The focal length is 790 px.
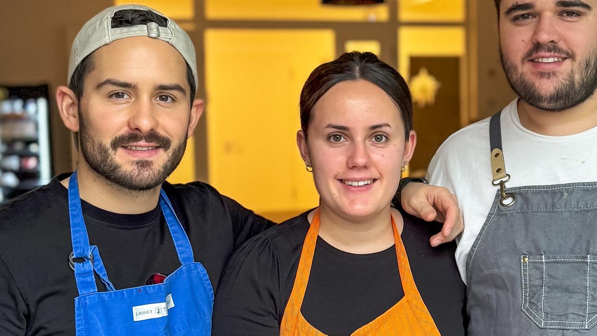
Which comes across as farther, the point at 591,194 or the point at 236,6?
the point at 236,6

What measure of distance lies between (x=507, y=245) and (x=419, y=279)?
189 millimetres

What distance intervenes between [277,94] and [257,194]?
1320 millimetres

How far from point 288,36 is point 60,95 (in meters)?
8.80

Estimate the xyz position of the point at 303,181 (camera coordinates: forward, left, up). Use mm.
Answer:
(10440, -71, -175)

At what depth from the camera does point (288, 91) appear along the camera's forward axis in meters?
10.4

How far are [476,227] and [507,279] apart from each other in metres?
0.13

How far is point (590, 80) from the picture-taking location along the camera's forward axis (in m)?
1.53

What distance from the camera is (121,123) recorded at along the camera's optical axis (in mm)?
1538

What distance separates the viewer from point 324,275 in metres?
1.55

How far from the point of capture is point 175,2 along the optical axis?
8.94 m

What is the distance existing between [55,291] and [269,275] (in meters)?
0.38

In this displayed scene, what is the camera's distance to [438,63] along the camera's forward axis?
950 cm

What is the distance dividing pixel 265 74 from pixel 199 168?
1.86m

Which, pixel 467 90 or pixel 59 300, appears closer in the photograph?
pixel 59 300

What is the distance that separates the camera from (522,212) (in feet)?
5.08

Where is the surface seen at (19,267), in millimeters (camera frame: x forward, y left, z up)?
(1442, 486, -174)

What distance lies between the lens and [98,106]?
5.05 feet

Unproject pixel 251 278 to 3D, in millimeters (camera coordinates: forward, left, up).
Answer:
(1533, 88, -213)

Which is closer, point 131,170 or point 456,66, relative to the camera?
point 131,170

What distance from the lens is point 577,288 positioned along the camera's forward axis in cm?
146
